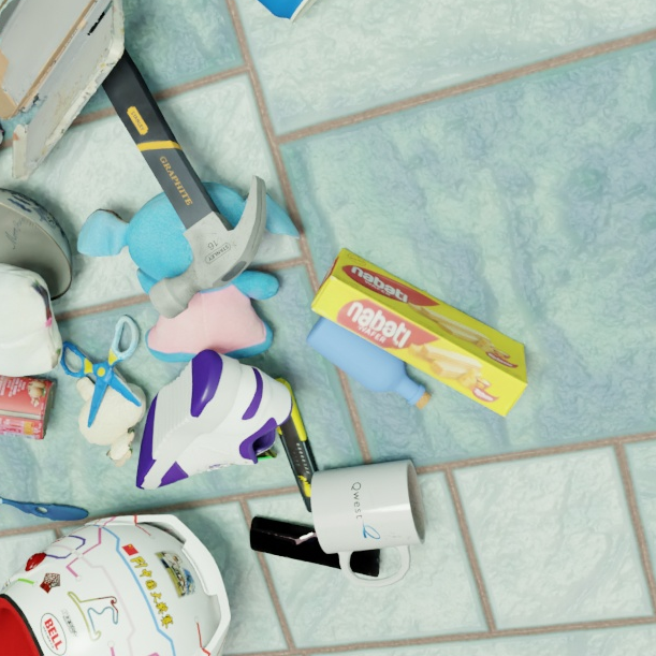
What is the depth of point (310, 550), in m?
1.046
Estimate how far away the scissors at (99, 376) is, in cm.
105.1
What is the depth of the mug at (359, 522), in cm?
99.4
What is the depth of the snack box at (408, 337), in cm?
92.1
